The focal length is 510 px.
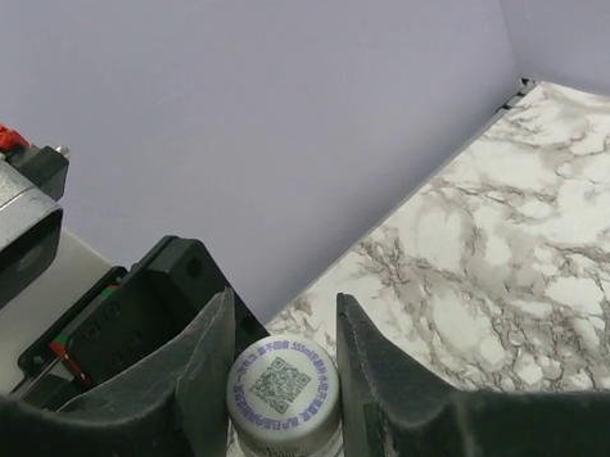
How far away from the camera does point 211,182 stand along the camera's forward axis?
60.8 centimetres

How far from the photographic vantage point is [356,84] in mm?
646

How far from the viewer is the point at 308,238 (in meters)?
0.71

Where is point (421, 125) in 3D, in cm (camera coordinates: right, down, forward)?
(16.8, -14.8, 72.4)

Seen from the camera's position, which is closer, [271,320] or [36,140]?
[36,140]

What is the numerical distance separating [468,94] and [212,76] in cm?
39.2

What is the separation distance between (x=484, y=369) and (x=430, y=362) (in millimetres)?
58

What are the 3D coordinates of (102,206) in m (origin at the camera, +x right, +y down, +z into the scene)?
(-0.224, -0.025, 0.558)

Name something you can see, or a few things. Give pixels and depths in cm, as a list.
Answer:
- white cap [284, 401]: 11.7 cm

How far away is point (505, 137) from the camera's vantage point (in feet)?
2.29

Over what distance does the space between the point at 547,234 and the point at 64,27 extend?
0.55 m

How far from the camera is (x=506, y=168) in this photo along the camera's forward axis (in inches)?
26.07

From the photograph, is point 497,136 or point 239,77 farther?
point 497,136

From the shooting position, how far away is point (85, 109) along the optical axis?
1.666 ft

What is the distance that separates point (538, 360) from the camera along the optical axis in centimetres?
48.9

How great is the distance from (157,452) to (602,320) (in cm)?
51.7

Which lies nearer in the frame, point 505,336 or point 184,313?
point 184,313

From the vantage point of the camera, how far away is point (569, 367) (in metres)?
0.47
